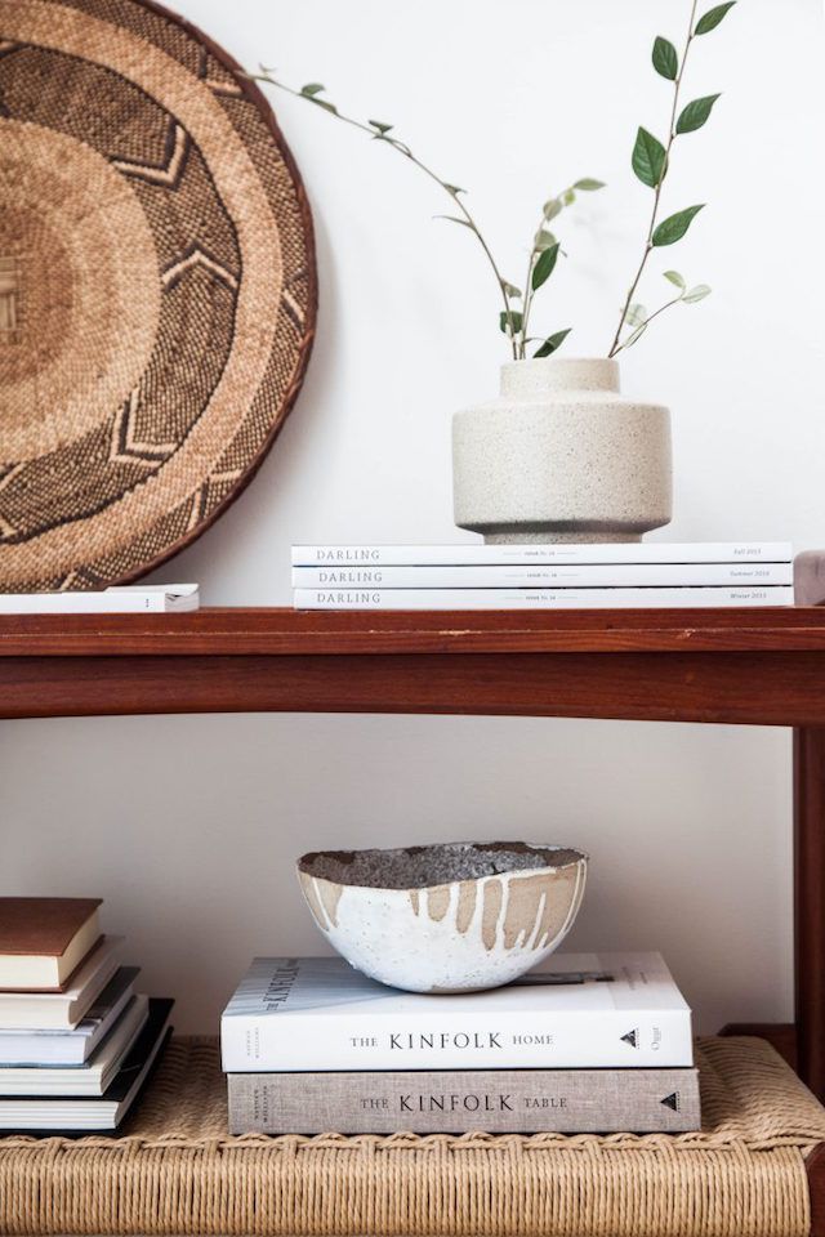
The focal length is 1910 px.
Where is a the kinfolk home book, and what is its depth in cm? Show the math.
Location: (462, 1023)
Edge pixels: (222, 1023), (690, 1016)
Span in pixels = √((690 − 222)² + (1023 − 1016)²) = 468 px
True span ≈ 28.3 cm
Distance = focal length × true span / span in pixels = 1910 × 28.3 / 468 = 115.5 cm
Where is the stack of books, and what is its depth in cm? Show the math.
Location: (540, 576)
Edge pixels: (293, 576), (792, 576)
Span in pixels = 792 − 293 = 499 px
True span ≈ 28.2 cm
Distance = focal length × true span / span in pixels = 1910 × 28.2 / 499 = 107.9 cm
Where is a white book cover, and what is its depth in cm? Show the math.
Location: (540, 553)
Edge pixels: (293, 557), (792, 553)
Span in pixels = √((792 − 293)² + (557 − 553)²) = 499 px
True span ≈ 28.2 cm
Distance = focal length × true span / span in pixels = 1910 × 28.2 / 499 = 107.9 cm
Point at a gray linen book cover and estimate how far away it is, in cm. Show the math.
Location: (468, 1103)
Edge pixels: (232, 1103), (696, 1099)
Span in pixels = √((696 − 232)² + (1103 − 1099)²) = 464 px
True span ≈ 27.8 cm
Distance = focal length × true span / span in pixels = 1910 × 27.8 / 464 = 114.4 cm
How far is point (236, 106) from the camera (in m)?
1.348
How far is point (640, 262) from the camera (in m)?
1.384
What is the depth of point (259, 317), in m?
1.350
